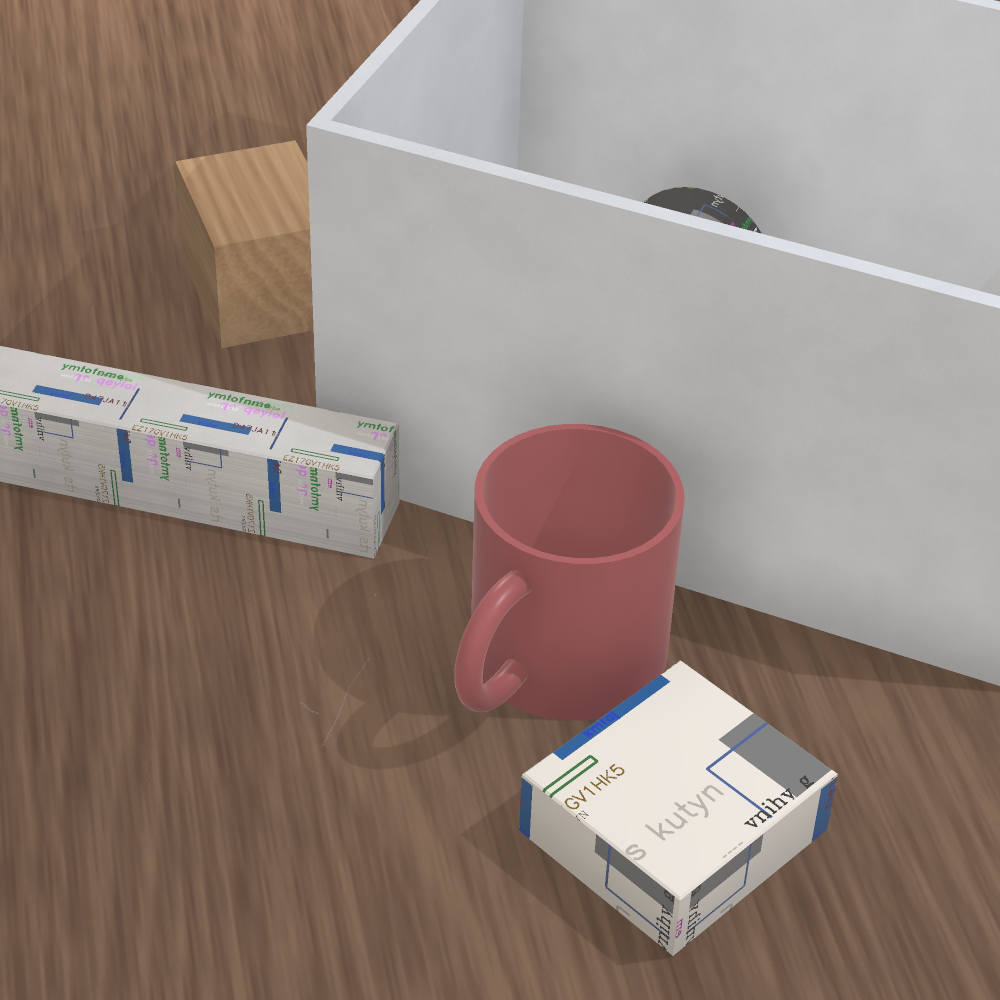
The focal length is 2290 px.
The real-world distance between the mug near (x=569, y=606) and the box near (x=676, y=805) is approximately 8.1 centimetres.
In the comparison between the mug near (x=569, y=606) and the block near (x=249, y=240), the closer to the camera is the mug.
Looking through the camera, pixel (x=619, y=602) is about 81.3 centimetres away.
The camera is separated from the box near (x=676, y=805) by 78.0 centimetres.
Comparing pixel (x=774, y=225) and pixel (x=535, y=467), the smaller distance from the camera belongs to pixel (x=535, y=467).
In camera coordinates, pixel (x=837, y=155) has a depth of 98.3 centimetres.
In this image, the depth of pixel (x=803, y=638) is roughly 88.6 centimetres.
